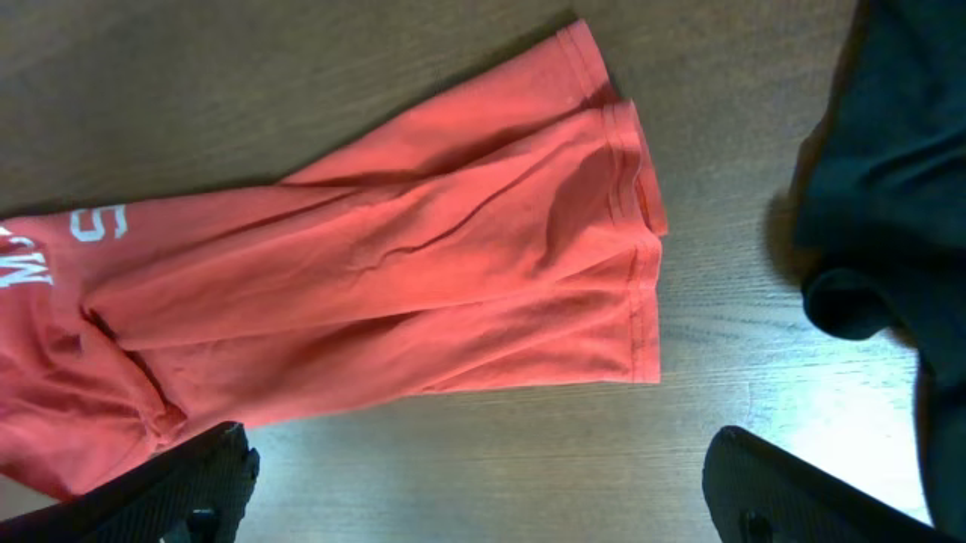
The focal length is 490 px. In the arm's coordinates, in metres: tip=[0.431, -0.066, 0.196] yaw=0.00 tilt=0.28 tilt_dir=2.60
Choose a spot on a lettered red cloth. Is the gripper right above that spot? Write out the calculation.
Lettered red cloth: at (433, 269)
Going straight down, the gripper lands at: (559, 249)
Gap right in the image ≈ -0.071 m
Gap up in the image ≈ -0.018 m
Image right, in the arm's axes = (cos(yaw), sin(yaw)) = (cos(0.00), sin(0.00)) = (1.000, 0.000)
Image up, in the arm's axes = (-sin(yaw), cos(yaw)) = (0.000, 1.000)
Move = gap right × image right + gap up × image up = -0.071 × (1.000, 0.000) + (-0.018) × (0.000, 1.000) = (-0.071, -0.018) m
Target = tip + move = (0.431, -0.066) + (-0.071, -0.018) = (0.360, -0.084) m
Distance to move = √((-0.071)² + (-0.018)²) = 0.073 m
Lined up (within 0.02 m)? 0.073 ≥ 0.02, so no
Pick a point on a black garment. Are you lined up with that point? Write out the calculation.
Black garment: at (883, 205)
Going straight down, the gripper lands at: (559, 249)
Gap right in the image ≈ 0.148 m
Gap up in the image ≈ 0.026 m
Image right, in the arm's axes = (cos(yaw), sin(yaw)) = (cos(0.00), sin(0.00)) = (1.000, 0.000)
Image up, in the arm's axes = (-sin(yaw), cos(yaw)) = (0.000, 1.000)
Move = gap right × image right + gap up × image up = 0.148 × (1.000, 0.000) + 0.026 × (0.000, 1.000) = (0.148, 0.026) m
Target = tip + move = (0.431, -0.066) + (0.148, 0.026) = (0.579, -0.040) m
Distance to move = √(0.148² + 0.026²) = 0.150 m
Lined up (within 0.02 m)? 0.150 ≥ 0.02, so no
